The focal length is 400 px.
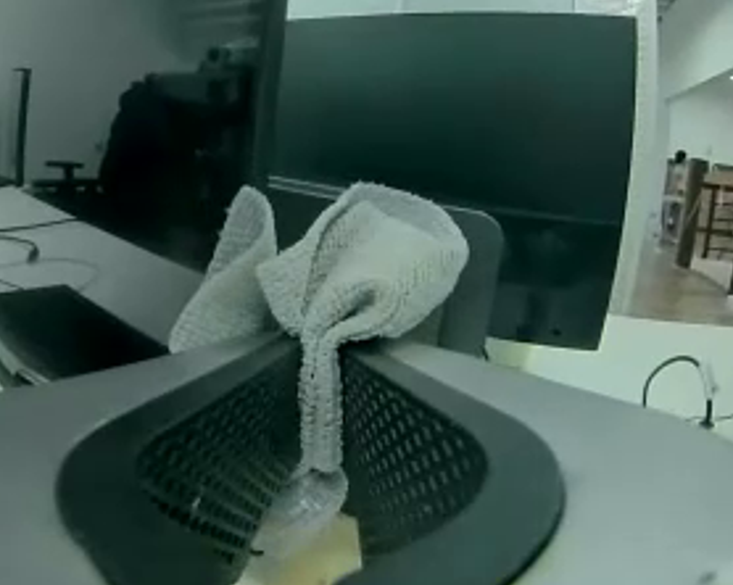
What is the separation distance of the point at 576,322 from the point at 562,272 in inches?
2.21

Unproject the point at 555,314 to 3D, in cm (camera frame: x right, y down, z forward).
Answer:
(20.1, 3.2, 43.0)

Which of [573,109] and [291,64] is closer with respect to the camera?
[573,109]

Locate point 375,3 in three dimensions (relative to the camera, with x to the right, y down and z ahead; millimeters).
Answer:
(103, -1943, 2233)

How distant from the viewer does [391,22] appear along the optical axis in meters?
0.411

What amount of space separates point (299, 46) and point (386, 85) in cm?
15.1

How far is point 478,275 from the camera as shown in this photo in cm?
27.7

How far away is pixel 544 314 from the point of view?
1.424 feet

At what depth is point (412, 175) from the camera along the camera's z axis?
45.3 centimetres

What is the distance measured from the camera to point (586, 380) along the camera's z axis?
1.821 feet

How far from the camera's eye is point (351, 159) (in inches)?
18.79

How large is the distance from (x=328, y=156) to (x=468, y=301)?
0.978 feet

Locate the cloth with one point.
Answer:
(336, 251)

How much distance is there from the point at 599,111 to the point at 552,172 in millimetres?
83

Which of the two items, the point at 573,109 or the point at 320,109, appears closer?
the point at 573,109

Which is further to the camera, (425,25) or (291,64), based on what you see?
(291,64)

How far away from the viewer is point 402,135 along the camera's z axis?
44.6 centimetres

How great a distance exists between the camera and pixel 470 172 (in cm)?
42.8
